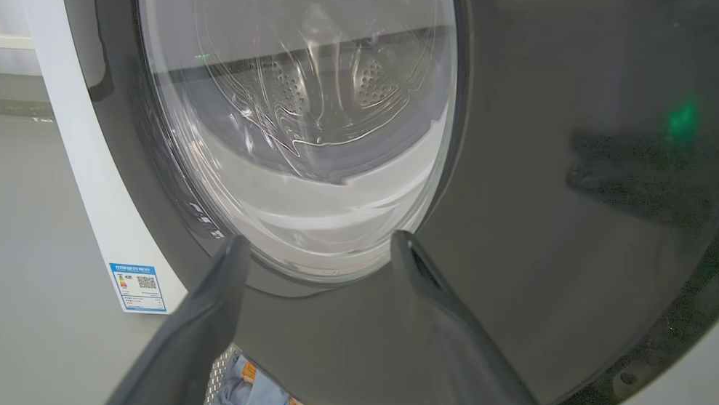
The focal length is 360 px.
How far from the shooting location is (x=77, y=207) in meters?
0.754

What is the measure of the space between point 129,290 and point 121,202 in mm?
172

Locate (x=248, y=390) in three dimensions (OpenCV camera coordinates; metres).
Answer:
(-0.134, 0.228, 0.438)

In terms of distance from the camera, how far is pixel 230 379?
0.457 m

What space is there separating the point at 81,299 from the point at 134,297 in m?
0.136

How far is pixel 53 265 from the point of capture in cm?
62.7

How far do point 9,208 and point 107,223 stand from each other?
52.6 cm

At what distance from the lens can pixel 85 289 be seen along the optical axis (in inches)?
23.55

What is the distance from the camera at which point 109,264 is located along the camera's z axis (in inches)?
19.43

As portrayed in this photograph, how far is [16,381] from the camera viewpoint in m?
0.460

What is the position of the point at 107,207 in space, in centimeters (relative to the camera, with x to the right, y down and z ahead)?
(-32.1, 0.8, 43.6)

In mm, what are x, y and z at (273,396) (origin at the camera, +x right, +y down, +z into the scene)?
(-98, 224, 420)

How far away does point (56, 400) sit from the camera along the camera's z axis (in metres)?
0.453

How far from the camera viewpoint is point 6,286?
57.4 centimetres

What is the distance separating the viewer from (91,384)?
0.479 metres

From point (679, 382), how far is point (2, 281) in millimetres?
1186

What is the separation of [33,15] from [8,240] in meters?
0.587
